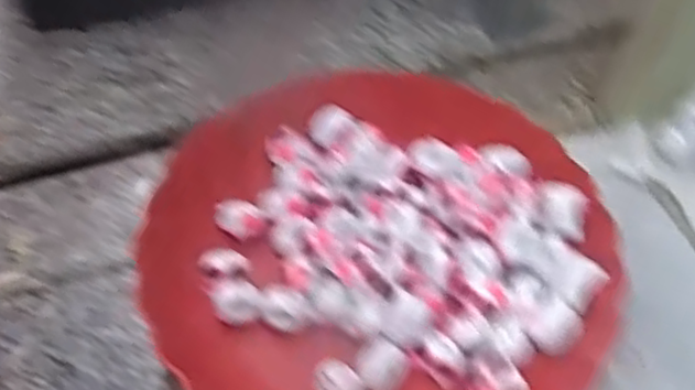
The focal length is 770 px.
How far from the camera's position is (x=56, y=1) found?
0.52 m

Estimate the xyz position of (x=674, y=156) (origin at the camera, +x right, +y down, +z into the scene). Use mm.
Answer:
(191, -22, 464)

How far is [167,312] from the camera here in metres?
0.39

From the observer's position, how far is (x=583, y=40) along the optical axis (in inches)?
22.56

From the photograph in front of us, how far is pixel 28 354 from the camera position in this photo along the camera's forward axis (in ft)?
1.33

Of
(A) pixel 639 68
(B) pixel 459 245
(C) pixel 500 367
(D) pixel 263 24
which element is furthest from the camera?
(D) pixel 263 24

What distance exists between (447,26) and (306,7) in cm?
10.2

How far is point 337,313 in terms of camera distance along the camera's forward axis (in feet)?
1.33

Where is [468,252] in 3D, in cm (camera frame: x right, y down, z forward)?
(6.8, 3.3, 43.5)

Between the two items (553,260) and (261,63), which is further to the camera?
(261,63)

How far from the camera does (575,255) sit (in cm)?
41.6

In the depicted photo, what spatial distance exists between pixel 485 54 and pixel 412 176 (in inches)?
5.41

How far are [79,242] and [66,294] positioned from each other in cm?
3.5

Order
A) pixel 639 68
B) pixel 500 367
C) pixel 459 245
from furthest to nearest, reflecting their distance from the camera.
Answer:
pixel 639 68 > pixel 459 245 > pixel 500 367

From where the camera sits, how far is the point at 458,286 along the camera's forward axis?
1.366ft

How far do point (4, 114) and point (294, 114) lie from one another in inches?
8.35

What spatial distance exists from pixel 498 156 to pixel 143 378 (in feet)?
0.78

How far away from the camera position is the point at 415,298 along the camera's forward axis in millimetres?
401

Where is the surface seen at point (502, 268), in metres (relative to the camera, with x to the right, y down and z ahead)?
(0.085, 0.041, 0.430)

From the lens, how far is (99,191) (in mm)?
488

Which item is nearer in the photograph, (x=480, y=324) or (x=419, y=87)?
(x=480, y=324)

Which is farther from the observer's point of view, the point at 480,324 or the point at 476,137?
the point at 476,137

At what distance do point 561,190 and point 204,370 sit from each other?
215mm
